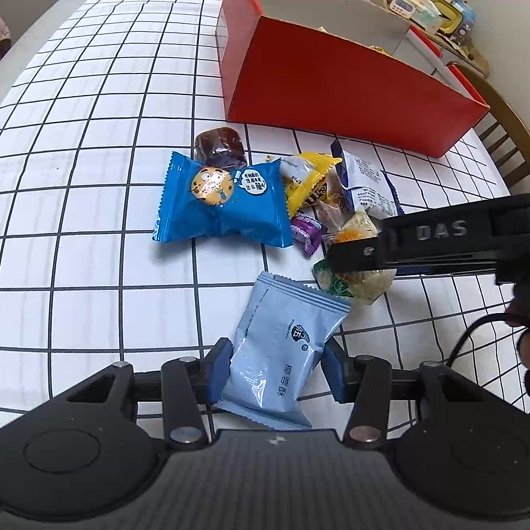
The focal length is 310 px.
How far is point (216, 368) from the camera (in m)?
0.114
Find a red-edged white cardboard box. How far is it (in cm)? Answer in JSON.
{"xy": [291, 74], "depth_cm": 20.3}
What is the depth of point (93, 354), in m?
0.147
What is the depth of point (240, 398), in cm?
13.6
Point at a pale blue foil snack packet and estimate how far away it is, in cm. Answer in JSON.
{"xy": [284, 328], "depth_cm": 14.5}
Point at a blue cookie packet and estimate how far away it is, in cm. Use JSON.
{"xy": [203, 201], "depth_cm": 17.0}
